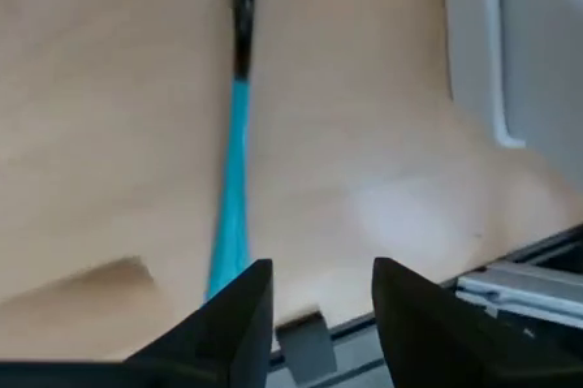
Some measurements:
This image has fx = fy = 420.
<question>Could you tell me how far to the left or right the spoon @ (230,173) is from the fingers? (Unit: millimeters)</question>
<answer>Roughly 28 mm to the left for the spoon @ (230,173).</answer>
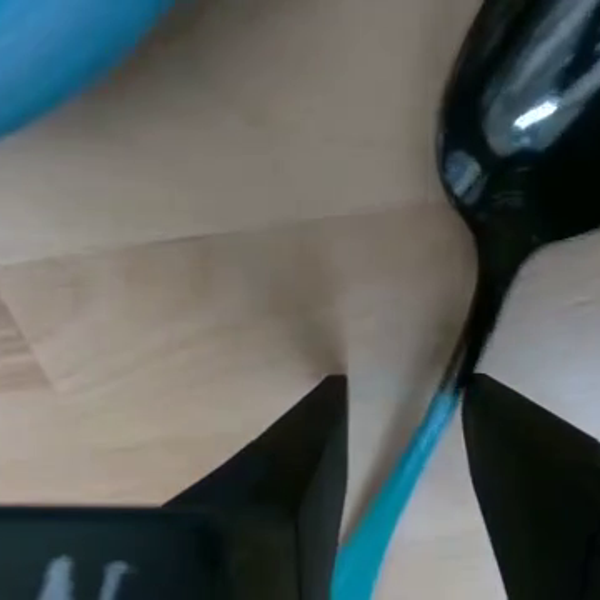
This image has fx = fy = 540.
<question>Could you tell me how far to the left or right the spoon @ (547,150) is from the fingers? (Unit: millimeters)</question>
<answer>Roughly 19 mm to the right for the spoon @ (547,150).</answer>
